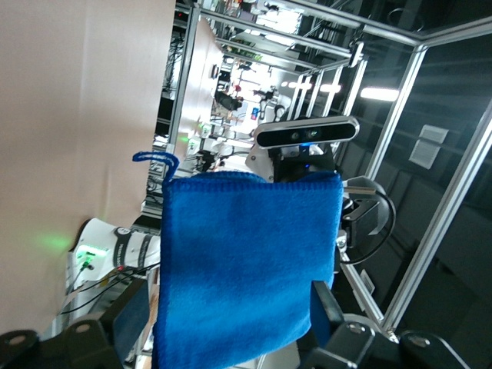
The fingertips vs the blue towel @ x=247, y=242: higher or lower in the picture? lower
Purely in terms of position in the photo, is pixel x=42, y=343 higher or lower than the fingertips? lower
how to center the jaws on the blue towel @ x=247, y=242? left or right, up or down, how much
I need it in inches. 0.4 in right and 1.2 in up
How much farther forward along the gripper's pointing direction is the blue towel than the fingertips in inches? about 0.2 in
